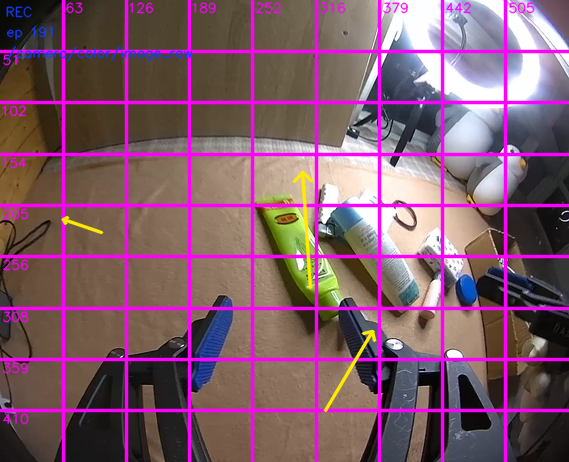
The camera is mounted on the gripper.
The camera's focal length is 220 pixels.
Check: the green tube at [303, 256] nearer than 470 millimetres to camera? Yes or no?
Yes
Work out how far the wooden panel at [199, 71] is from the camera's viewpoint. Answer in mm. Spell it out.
Two hundred twenty-five millimetres
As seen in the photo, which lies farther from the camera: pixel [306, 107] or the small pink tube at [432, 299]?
Pixel [306, 107]
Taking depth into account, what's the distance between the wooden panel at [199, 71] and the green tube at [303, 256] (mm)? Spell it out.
Two hundred ninety-five millimetres
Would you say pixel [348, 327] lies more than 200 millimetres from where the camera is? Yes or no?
No
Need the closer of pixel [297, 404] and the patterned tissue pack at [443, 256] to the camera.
Pixel [297, 404]
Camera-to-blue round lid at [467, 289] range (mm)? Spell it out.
Two hundred forty-three millimetres
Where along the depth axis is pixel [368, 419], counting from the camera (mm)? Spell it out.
One hundred fifty-six millimetres
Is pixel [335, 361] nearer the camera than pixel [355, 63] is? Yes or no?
Yes
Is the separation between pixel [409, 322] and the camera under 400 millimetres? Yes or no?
Yes
